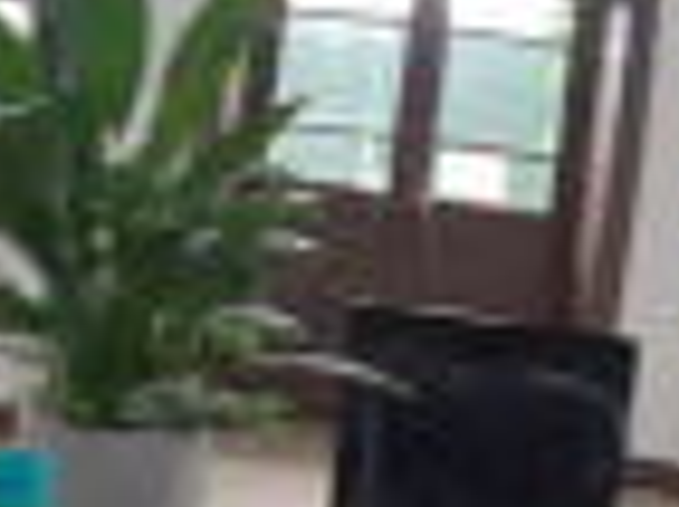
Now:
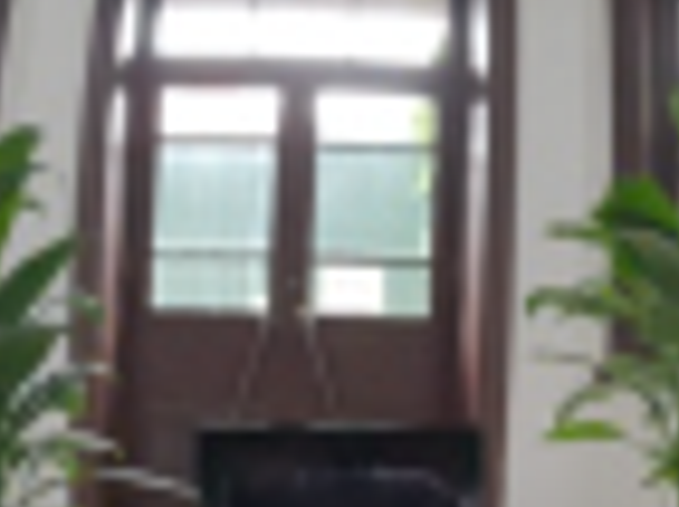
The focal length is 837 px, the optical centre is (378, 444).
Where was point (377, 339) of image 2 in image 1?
[494, 230]
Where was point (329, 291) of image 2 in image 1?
[450, 177]
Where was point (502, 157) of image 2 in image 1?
[639, 64]
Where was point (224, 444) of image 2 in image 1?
[373, 328]
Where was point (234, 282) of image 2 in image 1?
[351, 157]
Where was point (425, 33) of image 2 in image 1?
out of view
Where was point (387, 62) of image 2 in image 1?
out of view
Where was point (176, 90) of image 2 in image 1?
out of view
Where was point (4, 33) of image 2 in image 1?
out of view
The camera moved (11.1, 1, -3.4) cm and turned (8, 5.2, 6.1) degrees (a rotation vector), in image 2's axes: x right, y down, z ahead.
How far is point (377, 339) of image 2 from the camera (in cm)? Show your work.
In image 1: (494, 230)
Lens distortion: too large to triangulate
Depth by eye ~ 387.3 cm
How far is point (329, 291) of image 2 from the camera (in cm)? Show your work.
In image 1: (450, 177)
Lens distortion: too large to triangulate
Depth by eye ~ 384.0 cm
